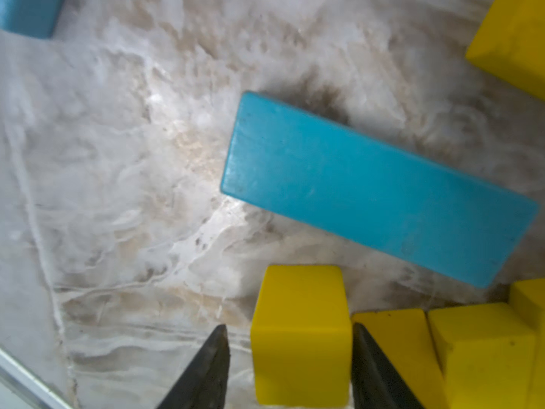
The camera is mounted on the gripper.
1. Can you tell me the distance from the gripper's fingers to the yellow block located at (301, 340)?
2.3 centimeters.
